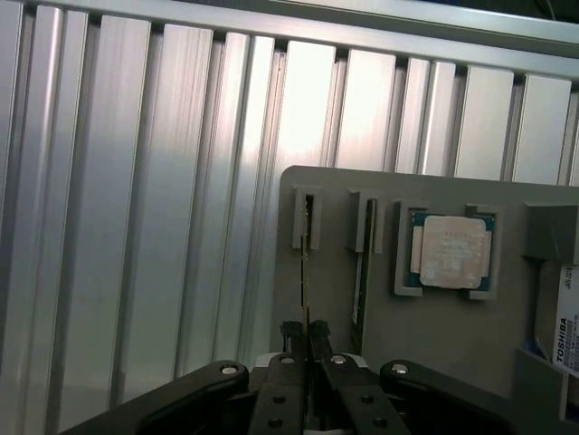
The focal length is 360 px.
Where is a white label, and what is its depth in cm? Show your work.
Position in the image: (565, 349)
Edges: (565, 265), (565, 370)
Apparent span = 370 − 265 = 105 px
True span ≈ 5.8 cm
Depth = focal length × true span / apparent span = 360 × 5.8 / 105 = 19.9 cm
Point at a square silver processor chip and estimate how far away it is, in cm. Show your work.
Position in the image: (450, 246)
Edges: (411, 249), (488, 255)
Apparent span = √((488 − 411)² + (255 − 249)²) = 77 px
True span ≈ 4.8 cm
Depth = focal length × true span / apparent span = 360 × 4.8 / 77 = 22.4 cm
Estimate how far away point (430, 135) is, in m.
0.23
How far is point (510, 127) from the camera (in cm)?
23.8
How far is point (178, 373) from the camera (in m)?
0.23
